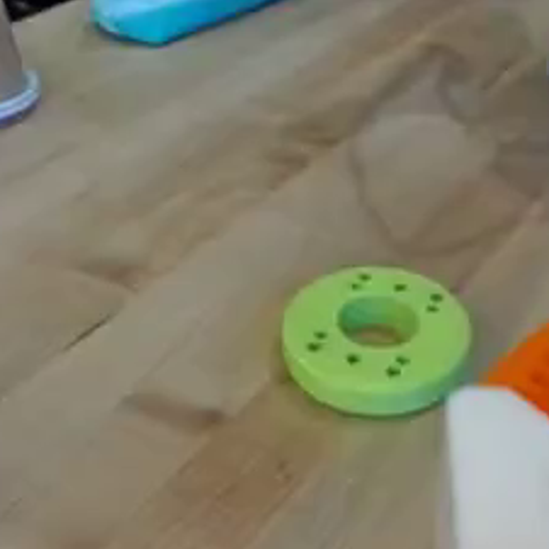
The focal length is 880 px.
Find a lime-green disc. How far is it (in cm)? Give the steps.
Pixel: (375, 324)
Endpoints: (283, 341), (470, 341)
Size in the image = 470 − 283 = 187 px
Real size ≈ 8.5 cm
Depth = focal length × real size ÷ size in the image = 880 × 8.5 ÷ 187 = 40.0 cm
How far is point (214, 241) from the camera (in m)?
0.486
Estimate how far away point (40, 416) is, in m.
0.377
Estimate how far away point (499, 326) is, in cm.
44.5
